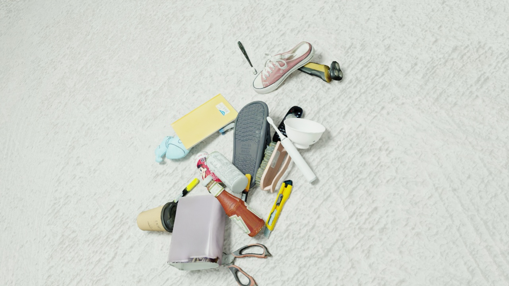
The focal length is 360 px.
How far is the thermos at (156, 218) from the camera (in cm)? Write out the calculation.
Opposite edges: (137, 217), (175, 217)
Actual size across the line of sight ≈ 11.7 cm
Size in the image = 175 − 137 = 38 px
Depth = focal length × actual size ÷ size in the image = 360 × 11.7 ÷ 38 = 110.8 cm
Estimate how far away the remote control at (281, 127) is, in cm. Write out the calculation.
Opposite edges: (300, 107), (273, 141)
Actual size across the line of sight ≈ 13.3 cm
Size in the image = √((300 − 273)² + (141 − 107)²) = 43 px
Depth = focal length × actual size ÷ size in the image = 360 × 13.3 ÷ 43 = 111.3 cm
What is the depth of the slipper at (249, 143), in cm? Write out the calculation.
Opposite edges: (254, 101), (250, 187)
Actual size across the line of sight ≈ 26.0 cm
Size in the image = √((254 − 250)² + (187 − 101)²) = 86 px
Depth = focal length × actual size ÷ size in the image = 360 × 26.0 ÷ 86 = 108.8 cm
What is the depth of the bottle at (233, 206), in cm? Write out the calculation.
Opposite edges: (204, 178), (259, 231)
Actual size across the line of sight ≈ 21.1 cm
Size in the image = √((259 − 204)² + (231 − 178)²) = 76 px
Depth = focal length × actual size ÷ size in the image = 360 × 21.1 ÷ 76 = 99.9 cm
